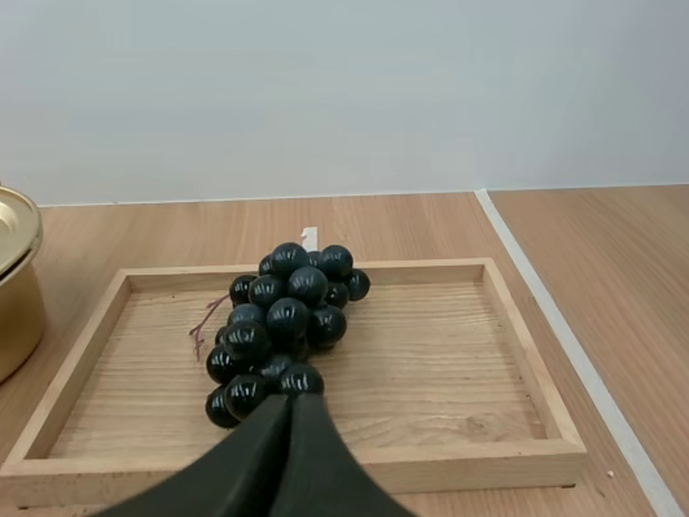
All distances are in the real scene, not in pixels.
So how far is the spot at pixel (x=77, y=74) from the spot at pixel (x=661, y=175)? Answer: 54.0 centimetres
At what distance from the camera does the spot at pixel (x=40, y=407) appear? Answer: 24.6 centimetres
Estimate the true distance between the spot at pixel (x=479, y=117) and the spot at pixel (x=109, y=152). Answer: 33.2 centimetres
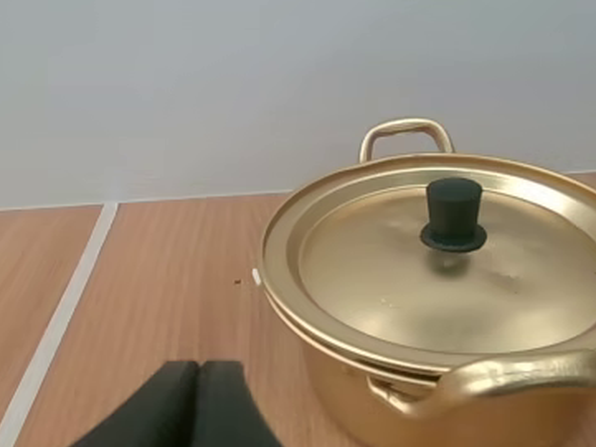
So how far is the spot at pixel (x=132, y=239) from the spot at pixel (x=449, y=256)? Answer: 25.3 centimetres
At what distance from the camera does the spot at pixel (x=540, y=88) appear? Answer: 46.0 centimetres
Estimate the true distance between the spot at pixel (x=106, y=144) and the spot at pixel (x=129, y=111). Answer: 3.3 centimetres
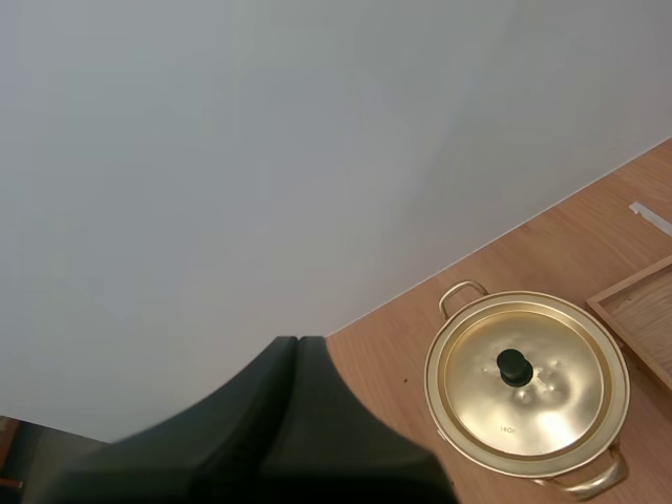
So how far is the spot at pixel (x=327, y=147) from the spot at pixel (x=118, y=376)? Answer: 40.0 centimetres
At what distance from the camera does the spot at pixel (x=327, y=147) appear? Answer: 39.6 centimetres
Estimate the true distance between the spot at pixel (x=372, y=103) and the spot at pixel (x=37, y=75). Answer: 26.3 centimetres
